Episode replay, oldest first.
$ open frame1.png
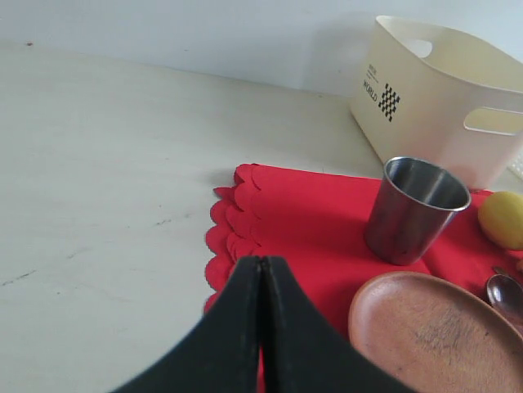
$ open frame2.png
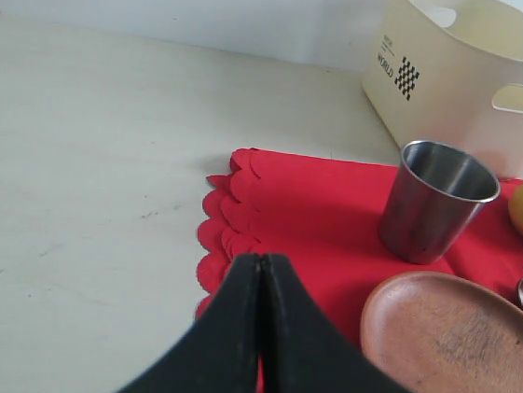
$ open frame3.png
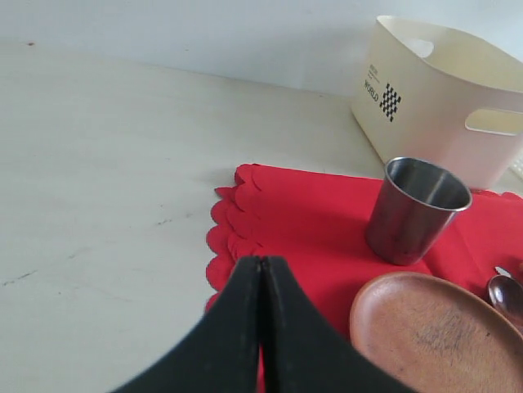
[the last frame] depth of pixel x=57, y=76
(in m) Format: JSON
{"answer_m": 0.534}
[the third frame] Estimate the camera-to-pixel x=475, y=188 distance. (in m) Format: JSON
{"answer_m": 0.499}
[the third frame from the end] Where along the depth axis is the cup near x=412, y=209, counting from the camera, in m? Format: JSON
{"answer_m": 0.330}
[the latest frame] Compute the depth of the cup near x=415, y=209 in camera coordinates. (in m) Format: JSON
{"answer_m": 0.330}
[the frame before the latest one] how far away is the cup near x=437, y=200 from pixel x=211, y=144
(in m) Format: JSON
{"answer_m": 0.219}
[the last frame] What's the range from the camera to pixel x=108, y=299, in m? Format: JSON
{"answer_m": 0.285}
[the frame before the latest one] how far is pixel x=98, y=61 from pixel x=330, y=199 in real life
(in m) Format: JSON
{"answer_m": 0.325}
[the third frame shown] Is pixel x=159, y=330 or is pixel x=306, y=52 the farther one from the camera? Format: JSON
{"answer": "pixel x=306, y=52"}
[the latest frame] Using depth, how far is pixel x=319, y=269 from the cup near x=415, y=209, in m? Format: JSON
{"answer_m": 0.094}
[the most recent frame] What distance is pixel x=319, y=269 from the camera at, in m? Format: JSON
{"answer_m": 0.345}
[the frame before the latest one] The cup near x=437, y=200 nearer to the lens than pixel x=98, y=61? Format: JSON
{"answer": true}
